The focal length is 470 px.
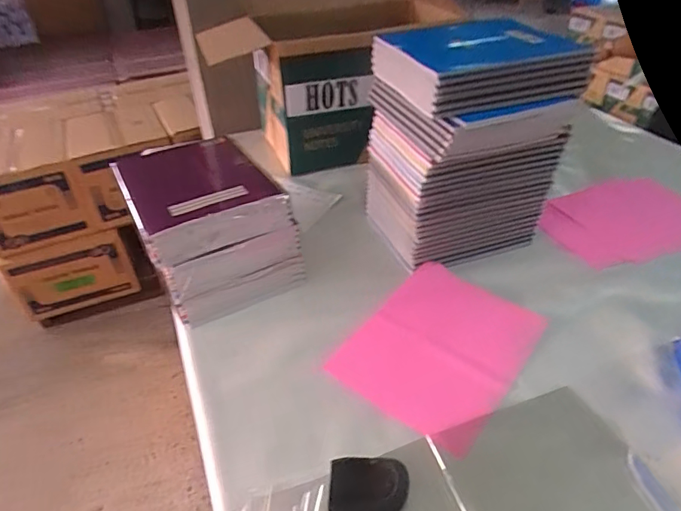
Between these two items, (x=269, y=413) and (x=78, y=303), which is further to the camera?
(x=78, y=303)

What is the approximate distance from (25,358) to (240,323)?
1246 mm

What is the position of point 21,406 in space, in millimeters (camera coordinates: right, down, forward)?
(-966, 458, 1422)

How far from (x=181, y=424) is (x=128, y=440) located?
0.507 feet

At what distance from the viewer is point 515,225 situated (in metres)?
0.781

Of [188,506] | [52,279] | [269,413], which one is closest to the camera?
[269,413]

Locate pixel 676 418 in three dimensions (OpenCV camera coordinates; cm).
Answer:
(40.0, 19.3, 57.2)

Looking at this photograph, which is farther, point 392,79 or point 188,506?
point 188,506

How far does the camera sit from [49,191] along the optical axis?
1369 mm

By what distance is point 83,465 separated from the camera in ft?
4.405

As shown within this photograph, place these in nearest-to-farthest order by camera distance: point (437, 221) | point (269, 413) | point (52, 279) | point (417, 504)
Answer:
point (417, 504)
point (269, 413)
point (437, 221)
point (52, 279)

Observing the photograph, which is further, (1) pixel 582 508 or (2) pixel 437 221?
(2) pixel 437 221

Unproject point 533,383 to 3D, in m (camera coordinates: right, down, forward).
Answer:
(0.249, 0.165, 0.618)

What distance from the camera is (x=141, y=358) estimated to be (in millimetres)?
1564

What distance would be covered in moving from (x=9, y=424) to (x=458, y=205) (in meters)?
1.452

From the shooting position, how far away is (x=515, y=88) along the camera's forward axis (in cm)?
60.5

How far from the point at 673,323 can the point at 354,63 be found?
66.0 cm

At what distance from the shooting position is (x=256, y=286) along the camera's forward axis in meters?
0.733

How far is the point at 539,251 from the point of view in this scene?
0.797 meters

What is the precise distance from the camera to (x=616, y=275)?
741 mm

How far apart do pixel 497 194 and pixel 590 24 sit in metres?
1.912

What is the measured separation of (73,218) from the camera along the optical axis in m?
1.476

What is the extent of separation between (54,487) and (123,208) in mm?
812
